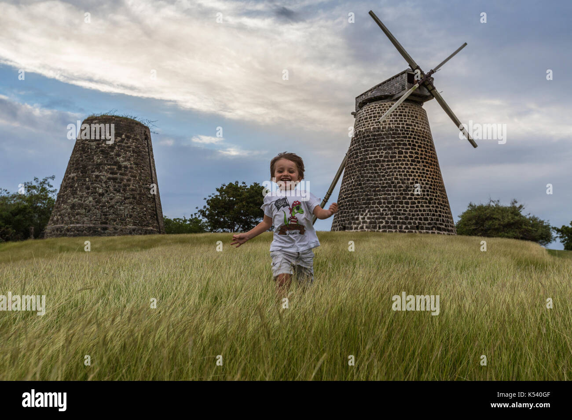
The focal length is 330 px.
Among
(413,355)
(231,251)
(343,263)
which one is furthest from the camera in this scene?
(231,251)

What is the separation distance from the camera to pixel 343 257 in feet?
20.7

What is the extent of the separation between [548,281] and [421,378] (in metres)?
3.68

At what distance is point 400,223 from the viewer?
19.8 m

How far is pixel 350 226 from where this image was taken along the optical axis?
2130 centimetres

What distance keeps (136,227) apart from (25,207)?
1904cm

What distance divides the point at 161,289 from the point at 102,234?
814 inches

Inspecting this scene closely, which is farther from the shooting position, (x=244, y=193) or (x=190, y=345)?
(x=244, y=193)

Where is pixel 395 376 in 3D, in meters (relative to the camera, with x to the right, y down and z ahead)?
(0.58, 0.89, 1.77)

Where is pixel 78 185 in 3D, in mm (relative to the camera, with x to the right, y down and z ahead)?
(-13761, -1652, 22141)

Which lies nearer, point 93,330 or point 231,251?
point 93,330

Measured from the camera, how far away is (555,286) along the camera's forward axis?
402 cm

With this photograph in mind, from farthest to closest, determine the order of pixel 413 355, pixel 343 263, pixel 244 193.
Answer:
1. pixel 244 193
2. pixel 343 263
3. pixel 413 355

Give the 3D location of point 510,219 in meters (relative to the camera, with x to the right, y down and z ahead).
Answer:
(24.57, 1.08, 36.50)

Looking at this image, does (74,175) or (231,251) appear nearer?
(231,251)

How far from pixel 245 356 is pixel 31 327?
5.47ft

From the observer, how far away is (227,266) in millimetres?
4859

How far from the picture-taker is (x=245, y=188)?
114ft

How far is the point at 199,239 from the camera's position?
1512 centimetres

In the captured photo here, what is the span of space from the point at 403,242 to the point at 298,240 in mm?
8093

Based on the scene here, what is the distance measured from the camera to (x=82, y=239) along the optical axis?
17.4 metres

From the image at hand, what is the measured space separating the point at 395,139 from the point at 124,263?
18719 mm

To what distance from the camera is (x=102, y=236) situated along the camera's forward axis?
20688mm
